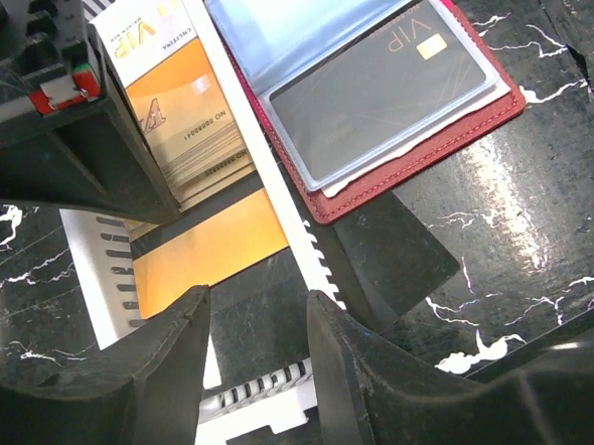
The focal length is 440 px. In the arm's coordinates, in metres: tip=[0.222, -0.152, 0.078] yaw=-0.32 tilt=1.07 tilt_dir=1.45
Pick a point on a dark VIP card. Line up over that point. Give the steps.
Dark VIP card: pixel (386, 83)
Where the gripper would land: (294, 301)
Gap right in the image ≈ 0.044 m
Gap up in the image ≈ 0.100 m
Image right, in the arm's axes = (cos(yaw), sin(yaw)) = (cos(-0.32), sin(-0.32)) = (0.949, -0.315)
Image up, in the arm's axes = (-sin(yaw), cos(yaw)) = (0.315, 0.949)
Move = gap right × image right + gap up × image up = 0.044 × (0.949, -0.315) + 0.100 × (0.315, 0.949) = (0.073, 0.081) m
Target = tip + move = (0.222, -0.152) + (0.073, 0.081) = (0.295, -0.071) m
Length of the move = √(0.073² + 0.081²) = 0.109 m
Already lined up (within 0.02 m)? 0.109 ≥ 0.02, so no
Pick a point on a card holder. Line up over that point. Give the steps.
Card holder: pixel (480, 121)
Where the gripper would land: (294, 301)
Gap right in the image ≈ 0.083 m
Gap up in the image ≈ 0.078 m
Image right, in the arm's axes = (cos(yaw), sin(yaw)) = (cos(-0.32), sin(-0.32)) = (0.949, -0.315)
Image up, in the arm's axes = (-sin(yaw), cos(yaw)) = (0.315, 0.949)
Move = gap right × image right + gap up × image up = 0.083 × (0.949, -0.315) + 0.078 × (0.315, 0.949) = (0.103, 0.048) m
Target = tip + move = (0.222, -0.152) + (0.103, 0.048) = (0.325, -0.104) m
Length of the move = √(0.103² + 0.048²) = 0.114 m
Already lined up (within 0.02 m)? 0.114 ≥ 0.02, so no
